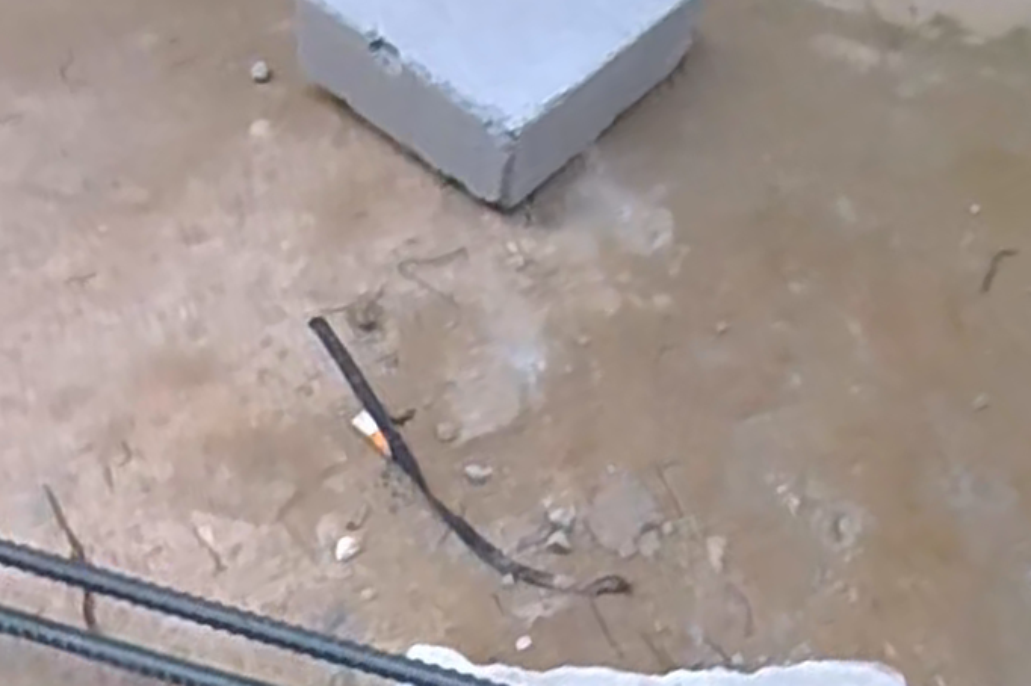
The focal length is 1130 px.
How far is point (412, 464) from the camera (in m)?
0.582
